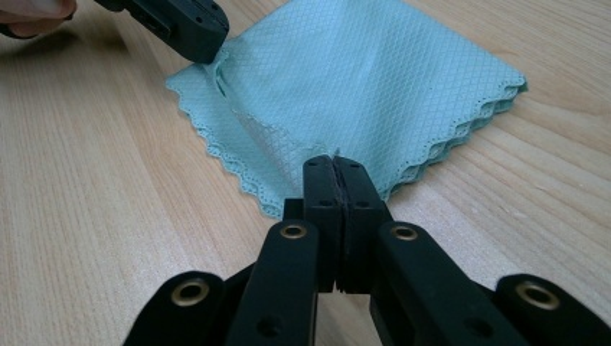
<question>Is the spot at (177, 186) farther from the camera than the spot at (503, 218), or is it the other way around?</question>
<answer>spot at (177, 186)</answer>
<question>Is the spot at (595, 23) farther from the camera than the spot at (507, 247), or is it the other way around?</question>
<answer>spot at (595, 23)</answer>
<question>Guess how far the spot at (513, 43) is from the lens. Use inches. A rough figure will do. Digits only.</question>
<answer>6</answer>
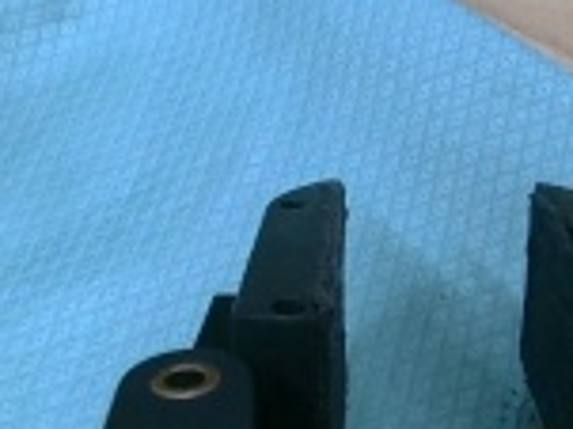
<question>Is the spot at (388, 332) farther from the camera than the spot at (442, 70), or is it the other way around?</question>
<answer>spot at (442, 70)</answer>
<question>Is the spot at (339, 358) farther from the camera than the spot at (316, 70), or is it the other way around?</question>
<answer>spot at (316, 70)</answer>
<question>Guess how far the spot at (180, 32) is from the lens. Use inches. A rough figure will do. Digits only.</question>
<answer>6</answer>
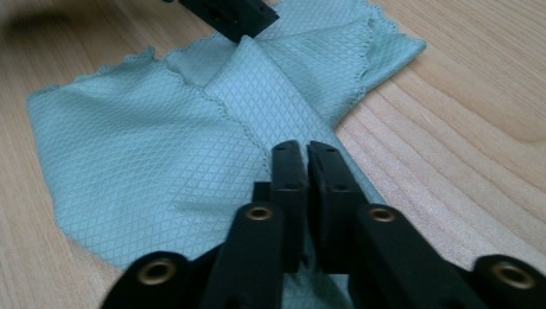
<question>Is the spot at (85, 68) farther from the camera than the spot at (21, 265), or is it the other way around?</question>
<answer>spot at (85, 68)</answer>
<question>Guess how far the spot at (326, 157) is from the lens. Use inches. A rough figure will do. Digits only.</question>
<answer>4</answer>
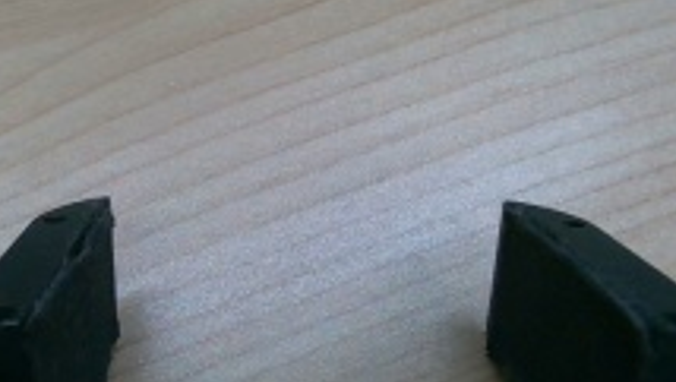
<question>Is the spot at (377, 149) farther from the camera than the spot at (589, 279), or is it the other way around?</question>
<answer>spot at (377, 149)</answer>
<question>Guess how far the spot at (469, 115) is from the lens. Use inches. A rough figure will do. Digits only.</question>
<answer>5</answer>
